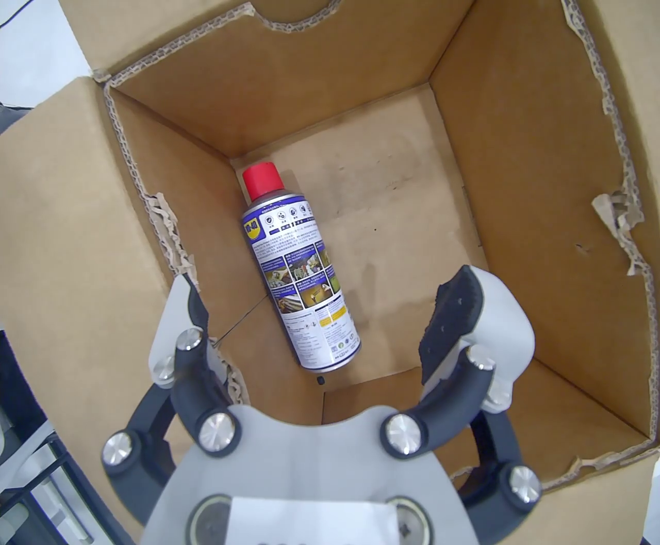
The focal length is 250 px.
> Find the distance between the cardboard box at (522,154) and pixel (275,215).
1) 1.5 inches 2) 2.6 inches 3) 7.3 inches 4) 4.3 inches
3
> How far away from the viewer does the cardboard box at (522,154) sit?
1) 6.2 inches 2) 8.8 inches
1
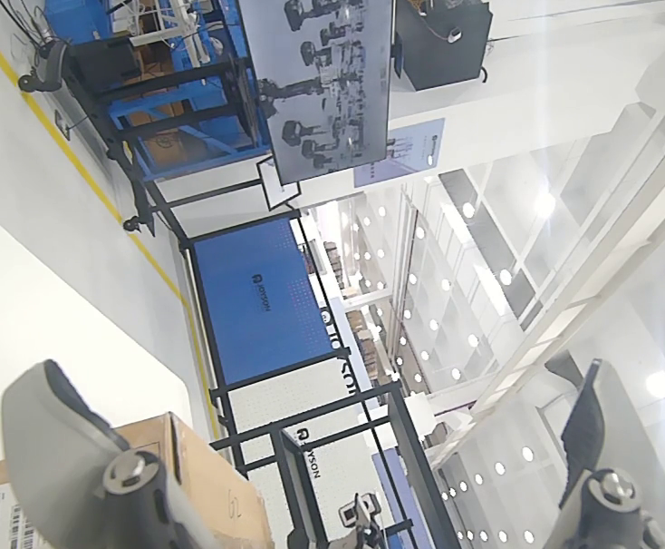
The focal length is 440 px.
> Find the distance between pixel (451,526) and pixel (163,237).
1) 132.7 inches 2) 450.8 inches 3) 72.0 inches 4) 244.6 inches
1
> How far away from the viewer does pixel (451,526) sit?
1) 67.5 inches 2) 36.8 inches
2
